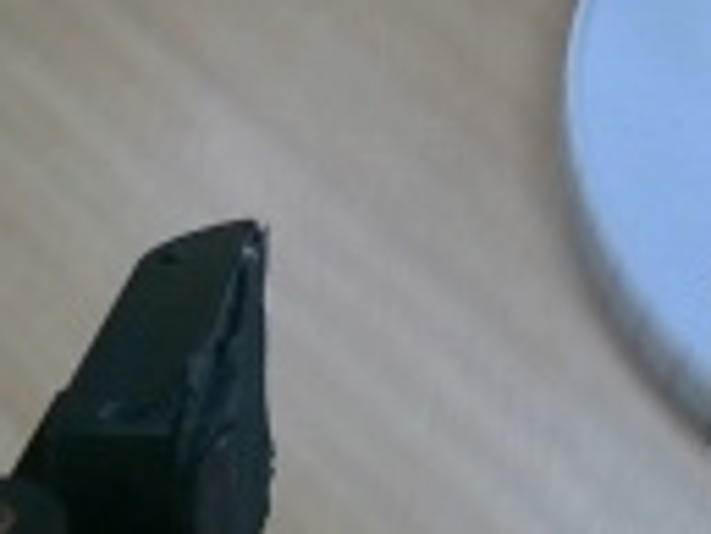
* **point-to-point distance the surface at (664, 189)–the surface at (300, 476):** 84 millimetres
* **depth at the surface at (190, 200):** 240 millimetres
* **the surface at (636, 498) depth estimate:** 206 millimetres
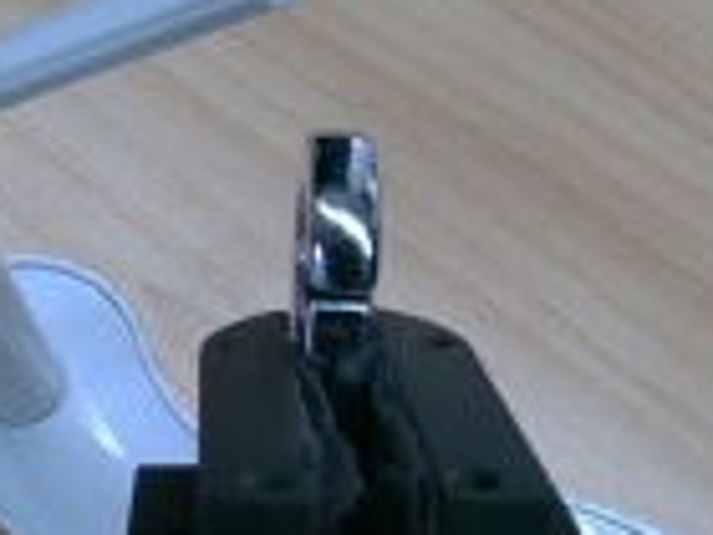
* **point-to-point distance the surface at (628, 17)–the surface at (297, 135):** 90 millimetres
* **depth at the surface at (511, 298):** 266 millimetres
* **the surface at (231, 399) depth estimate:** 93 millimetres
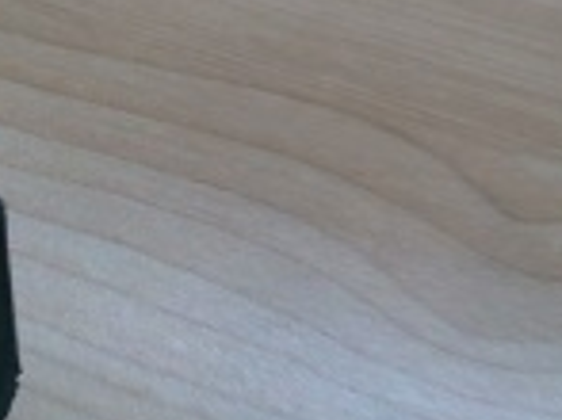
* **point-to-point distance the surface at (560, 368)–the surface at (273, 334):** 48 millimetres
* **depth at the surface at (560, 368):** 140 millimetres
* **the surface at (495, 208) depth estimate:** 154 millimetres
